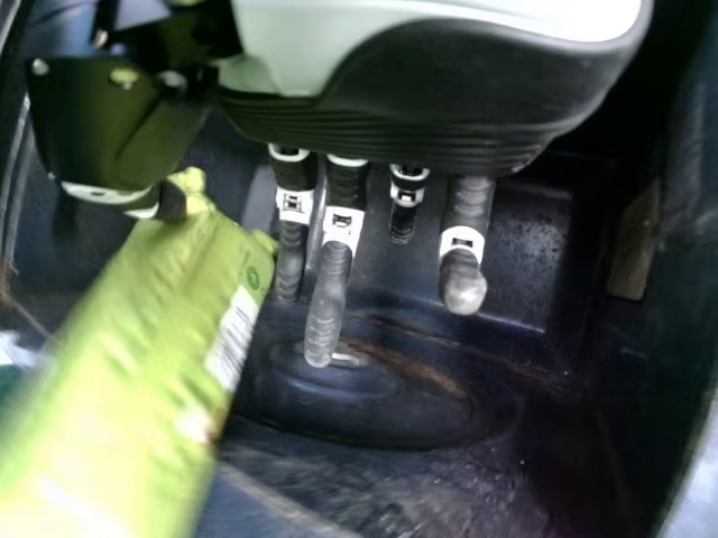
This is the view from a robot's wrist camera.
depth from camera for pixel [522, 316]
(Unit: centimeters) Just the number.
42.8

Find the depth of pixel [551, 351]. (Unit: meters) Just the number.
0.395

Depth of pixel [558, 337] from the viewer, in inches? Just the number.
15.7

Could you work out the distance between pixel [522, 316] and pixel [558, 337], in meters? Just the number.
0.047

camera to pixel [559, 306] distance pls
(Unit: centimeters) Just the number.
40.9

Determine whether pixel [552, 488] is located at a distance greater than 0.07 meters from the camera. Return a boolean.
True

